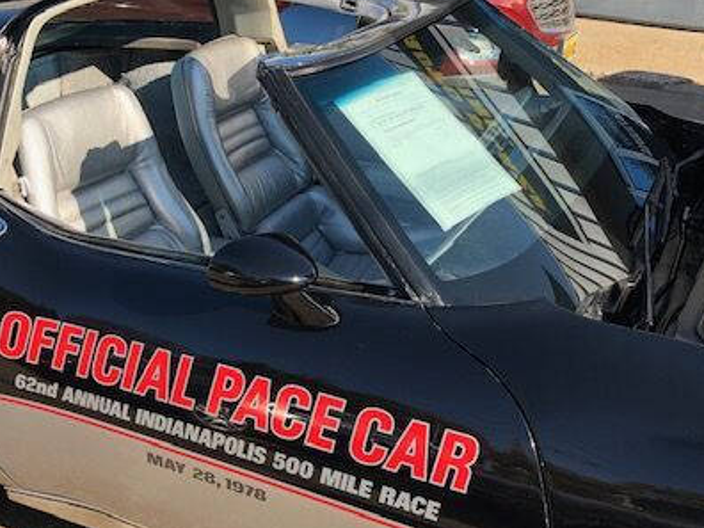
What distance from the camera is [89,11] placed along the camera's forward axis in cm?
319

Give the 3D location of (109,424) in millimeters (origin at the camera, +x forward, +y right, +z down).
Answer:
(2046, -511, 337)

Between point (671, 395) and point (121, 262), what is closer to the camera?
point (671, 395)

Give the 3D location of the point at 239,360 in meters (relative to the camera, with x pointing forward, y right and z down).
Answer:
(1.91, -0.22, 0.19)

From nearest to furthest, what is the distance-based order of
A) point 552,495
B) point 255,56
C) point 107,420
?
point 552,495, point 107,420, point 255,56

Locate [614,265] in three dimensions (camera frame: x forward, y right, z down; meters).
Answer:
(2.19, 0.58, 0.00)

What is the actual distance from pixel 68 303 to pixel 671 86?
5628 millimetres

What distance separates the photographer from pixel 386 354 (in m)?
1.84

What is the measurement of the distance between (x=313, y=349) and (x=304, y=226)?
925 mm

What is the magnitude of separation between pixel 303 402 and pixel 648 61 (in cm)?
623

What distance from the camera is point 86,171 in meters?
2.57

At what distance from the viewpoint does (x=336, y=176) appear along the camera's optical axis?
1.96 m

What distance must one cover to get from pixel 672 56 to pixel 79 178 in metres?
6.07

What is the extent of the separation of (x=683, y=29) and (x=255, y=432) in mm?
7457

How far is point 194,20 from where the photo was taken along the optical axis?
3.30 meters

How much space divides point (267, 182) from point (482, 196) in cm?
89

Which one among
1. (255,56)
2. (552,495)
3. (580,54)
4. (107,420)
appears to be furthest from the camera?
(580,54)

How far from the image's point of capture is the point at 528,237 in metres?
2.11

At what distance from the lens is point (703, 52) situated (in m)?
7.70

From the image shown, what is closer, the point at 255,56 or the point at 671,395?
the point at 671,395

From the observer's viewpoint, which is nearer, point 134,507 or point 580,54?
point 134,507

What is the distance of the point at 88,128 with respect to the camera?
2586 millimetres

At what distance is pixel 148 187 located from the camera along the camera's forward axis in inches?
107
